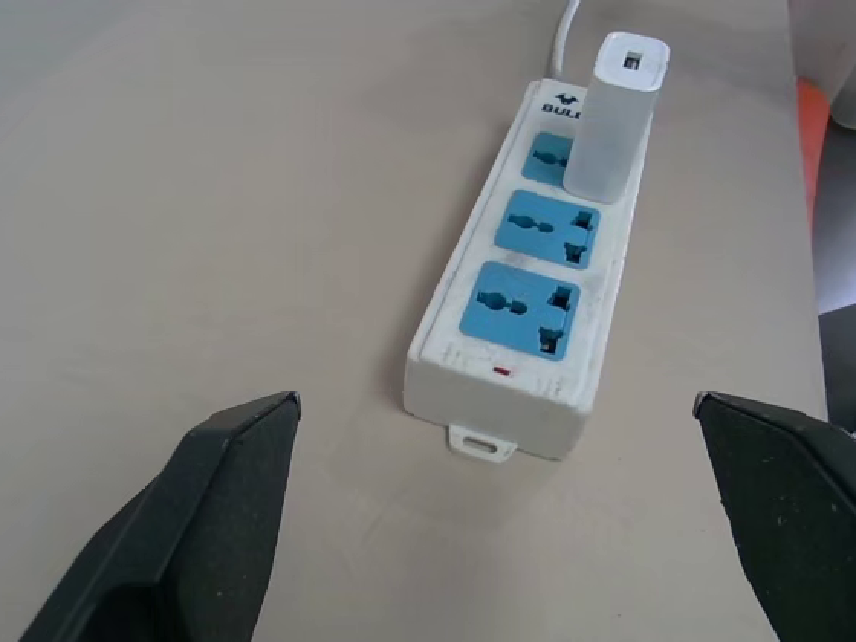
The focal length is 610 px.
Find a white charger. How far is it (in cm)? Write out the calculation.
Pixel: (618, 123)
Opposite edges: (583, 109), (648, 126)
Apparent size = √((648 − 583)² + (126 − 109)²) = 67 px
True size ≈ 2.3 cm
Distance from the camera = focal length × true size ÷ apparent size = 610 × 2.3 ÷ 67 = 20.9 cm
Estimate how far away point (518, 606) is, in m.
0.178
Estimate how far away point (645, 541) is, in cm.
19.2
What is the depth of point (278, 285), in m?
0.242
